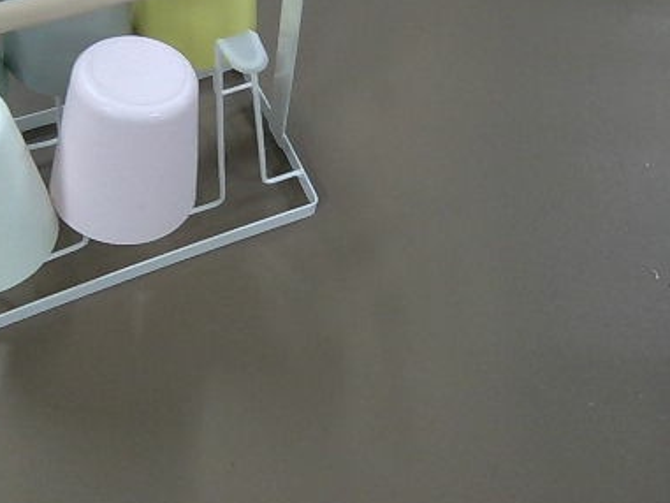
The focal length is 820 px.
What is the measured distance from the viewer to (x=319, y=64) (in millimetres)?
583

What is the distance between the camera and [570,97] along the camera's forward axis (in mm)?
602

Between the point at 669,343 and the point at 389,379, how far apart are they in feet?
0.590

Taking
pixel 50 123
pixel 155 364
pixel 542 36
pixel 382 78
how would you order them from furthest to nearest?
1. pixel 542 36
2. pixel 382 78
3. pixel 50 123
4. pixel 155 364

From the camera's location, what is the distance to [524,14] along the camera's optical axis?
634 millimetres

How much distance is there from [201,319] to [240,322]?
0.075 ft

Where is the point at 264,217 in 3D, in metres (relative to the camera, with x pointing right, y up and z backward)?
(-0.045, 0.022, -0.519)

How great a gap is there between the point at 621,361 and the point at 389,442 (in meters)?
0.156

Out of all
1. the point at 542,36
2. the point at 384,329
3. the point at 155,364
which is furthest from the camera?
the point at 542,36

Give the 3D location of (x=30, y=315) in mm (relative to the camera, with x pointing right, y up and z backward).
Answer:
(-176, -37, -468)

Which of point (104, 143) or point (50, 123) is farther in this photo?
point (50, 123)

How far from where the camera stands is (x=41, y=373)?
1.489 ft

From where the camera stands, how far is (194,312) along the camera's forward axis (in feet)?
1.587

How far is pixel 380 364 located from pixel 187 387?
4.46 inches

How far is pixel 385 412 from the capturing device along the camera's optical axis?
1.555ft

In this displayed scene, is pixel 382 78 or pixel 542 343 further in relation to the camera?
pixel 382 78

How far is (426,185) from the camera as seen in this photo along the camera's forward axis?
54.9 centimetres

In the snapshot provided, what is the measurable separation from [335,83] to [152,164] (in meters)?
0.234

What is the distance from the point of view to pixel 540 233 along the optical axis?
54.5cm

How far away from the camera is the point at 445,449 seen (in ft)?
1.541

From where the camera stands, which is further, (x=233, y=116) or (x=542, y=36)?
(x=542, y=36)

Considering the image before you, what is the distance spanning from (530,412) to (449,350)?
57mm

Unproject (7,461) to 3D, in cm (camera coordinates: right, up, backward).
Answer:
(-17.3, -11.1, -43.0)
